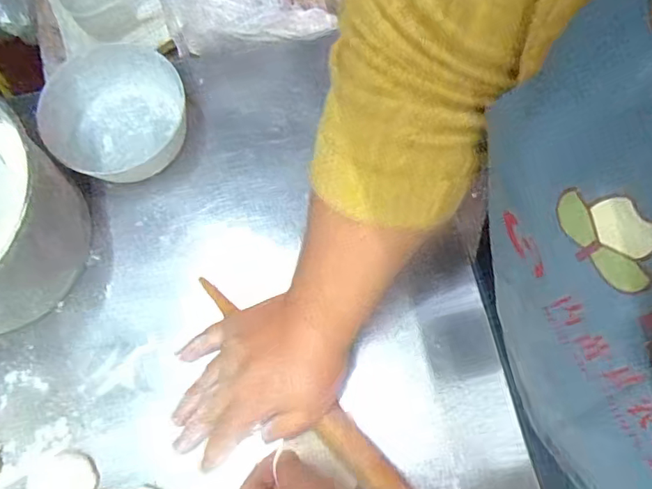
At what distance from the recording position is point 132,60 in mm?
475

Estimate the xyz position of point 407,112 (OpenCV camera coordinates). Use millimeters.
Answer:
(39, -64, 262)

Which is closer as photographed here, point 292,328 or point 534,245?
point 534,245

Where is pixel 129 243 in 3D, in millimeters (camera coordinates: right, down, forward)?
(-164, -1, 450)

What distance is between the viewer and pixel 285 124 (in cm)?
47.9

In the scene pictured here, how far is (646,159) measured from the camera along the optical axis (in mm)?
148

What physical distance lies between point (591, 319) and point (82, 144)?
0.424 meters

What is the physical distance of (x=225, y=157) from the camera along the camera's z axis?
473 mm

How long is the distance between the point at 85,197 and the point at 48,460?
205 millimetres

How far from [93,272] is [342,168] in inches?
10.15

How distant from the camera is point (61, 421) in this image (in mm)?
414

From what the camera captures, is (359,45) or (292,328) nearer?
(359,45)

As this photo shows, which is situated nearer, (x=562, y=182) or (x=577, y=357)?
(x=562, y=182)

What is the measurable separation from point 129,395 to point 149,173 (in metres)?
0.183

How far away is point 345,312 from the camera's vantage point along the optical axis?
34.5 cm

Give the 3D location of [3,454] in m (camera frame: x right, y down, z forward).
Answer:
(-0.245, 0.159, 0.411)

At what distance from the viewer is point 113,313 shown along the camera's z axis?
17.09 inches

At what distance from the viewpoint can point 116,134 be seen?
1.558 feet

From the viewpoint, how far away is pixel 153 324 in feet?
1.419

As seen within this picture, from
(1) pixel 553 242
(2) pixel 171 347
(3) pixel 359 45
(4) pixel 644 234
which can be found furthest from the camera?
(2) pixel 171 347

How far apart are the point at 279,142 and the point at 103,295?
7.69 inches

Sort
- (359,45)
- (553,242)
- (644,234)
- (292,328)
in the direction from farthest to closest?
(292,328) > (359,45) > (553,242) > (644,234)

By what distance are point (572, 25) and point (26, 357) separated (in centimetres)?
43.9
